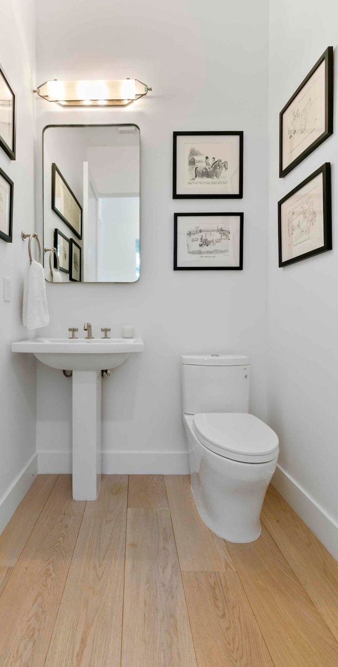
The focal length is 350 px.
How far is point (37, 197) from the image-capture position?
6.50 feet

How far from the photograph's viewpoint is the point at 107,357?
5.30ft

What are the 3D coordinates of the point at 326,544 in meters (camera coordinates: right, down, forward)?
(0.61, 0.82, 1.37)

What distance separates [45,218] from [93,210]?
0.27 m

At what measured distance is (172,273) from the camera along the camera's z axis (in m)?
2.01

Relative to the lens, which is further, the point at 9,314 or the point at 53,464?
the point at 53,464

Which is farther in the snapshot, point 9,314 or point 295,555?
point 9,314

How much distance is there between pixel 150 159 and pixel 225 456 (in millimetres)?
1619

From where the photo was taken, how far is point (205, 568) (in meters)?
1.26

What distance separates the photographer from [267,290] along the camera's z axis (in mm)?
2033

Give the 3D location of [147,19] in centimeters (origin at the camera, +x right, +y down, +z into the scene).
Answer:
(-12, -174, 196)

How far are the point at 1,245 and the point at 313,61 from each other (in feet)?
5.03

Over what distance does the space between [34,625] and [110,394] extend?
1124mm

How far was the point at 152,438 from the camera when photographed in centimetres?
204

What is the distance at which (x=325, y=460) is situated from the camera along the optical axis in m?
1.41

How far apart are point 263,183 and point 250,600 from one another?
1.94 meters

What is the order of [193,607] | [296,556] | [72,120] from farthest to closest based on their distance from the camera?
1. [72,120]
2. [296,556]
3. [193,607]

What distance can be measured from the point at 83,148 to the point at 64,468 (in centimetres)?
181

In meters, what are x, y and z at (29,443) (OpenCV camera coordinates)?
(-0.75, 0.59, 1.90)

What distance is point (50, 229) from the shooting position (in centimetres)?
198

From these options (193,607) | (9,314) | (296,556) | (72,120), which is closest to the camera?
(193,607)

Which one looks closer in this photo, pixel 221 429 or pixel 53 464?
pixel 221 429

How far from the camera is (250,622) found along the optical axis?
104 centimetres
